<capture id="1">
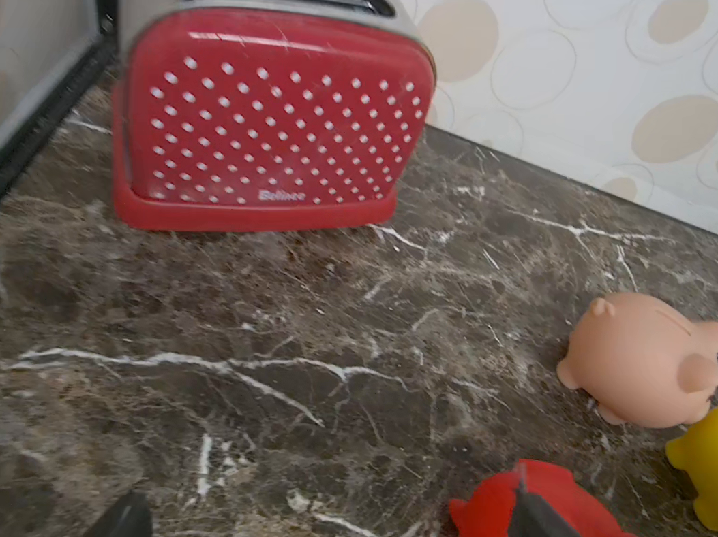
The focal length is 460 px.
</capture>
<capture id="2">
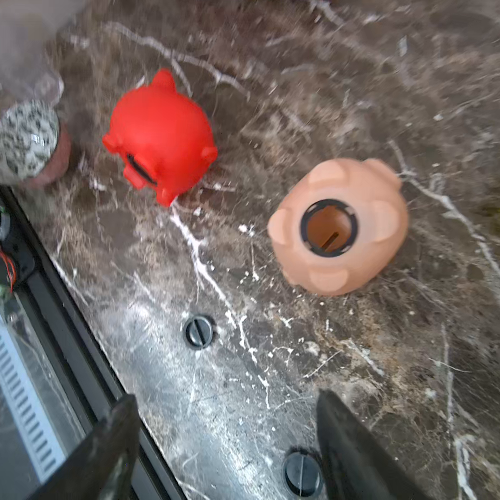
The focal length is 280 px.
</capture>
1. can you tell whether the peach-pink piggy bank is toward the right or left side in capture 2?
Right
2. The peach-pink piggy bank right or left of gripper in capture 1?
Right
